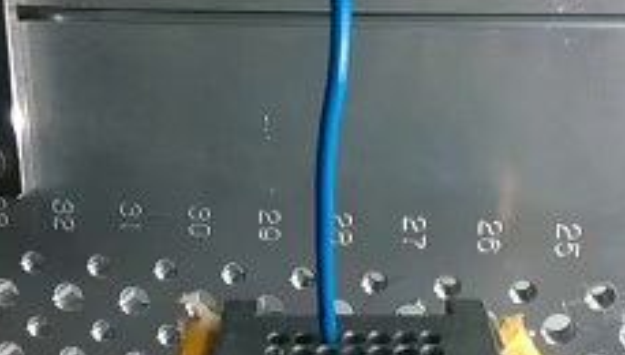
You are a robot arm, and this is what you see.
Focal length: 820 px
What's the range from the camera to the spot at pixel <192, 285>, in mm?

234 millimetres

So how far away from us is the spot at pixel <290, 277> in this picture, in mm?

228 millimetres

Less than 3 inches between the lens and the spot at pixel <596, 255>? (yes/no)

no

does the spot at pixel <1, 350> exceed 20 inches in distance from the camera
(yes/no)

no

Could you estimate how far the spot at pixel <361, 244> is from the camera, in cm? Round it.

22 centimetres

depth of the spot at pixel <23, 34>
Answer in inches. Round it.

9 inches

